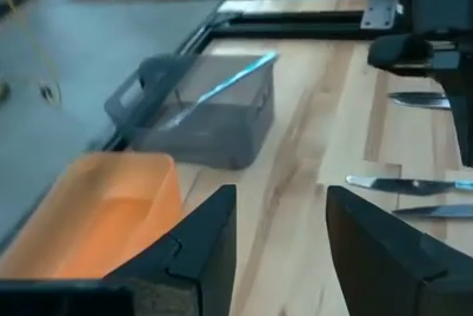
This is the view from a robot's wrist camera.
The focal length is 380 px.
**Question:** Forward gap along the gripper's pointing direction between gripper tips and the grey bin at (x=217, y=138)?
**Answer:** roughly 32.0 cm

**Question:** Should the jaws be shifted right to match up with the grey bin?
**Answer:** nope

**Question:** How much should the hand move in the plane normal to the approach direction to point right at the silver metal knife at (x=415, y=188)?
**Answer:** right: 16.5 cm and down: 13.3 cm

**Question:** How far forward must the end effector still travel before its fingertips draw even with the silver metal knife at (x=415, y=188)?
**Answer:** roughly 25.9 cm

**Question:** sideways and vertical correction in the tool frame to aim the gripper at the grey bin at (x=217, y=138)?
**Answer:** left: 4.7 cm and down: 10.1 cm

